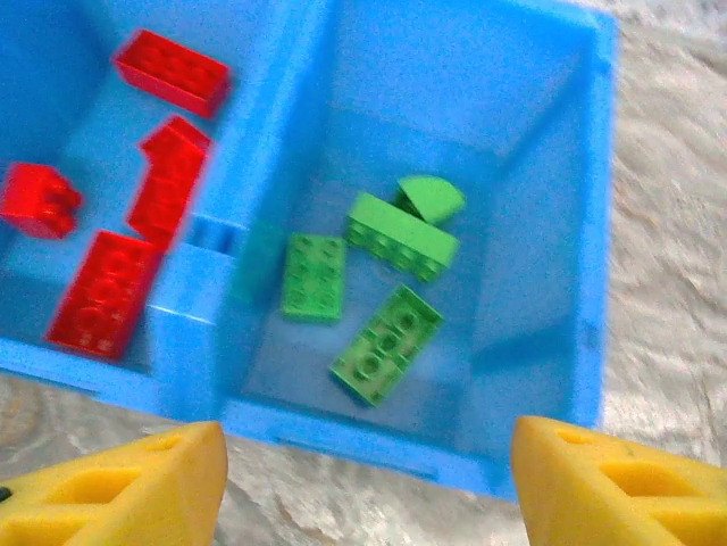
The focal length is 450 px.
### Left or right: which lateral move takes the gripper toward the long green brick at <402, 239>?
right

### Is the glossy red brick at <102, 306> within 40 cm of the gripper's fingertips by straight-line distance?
yes

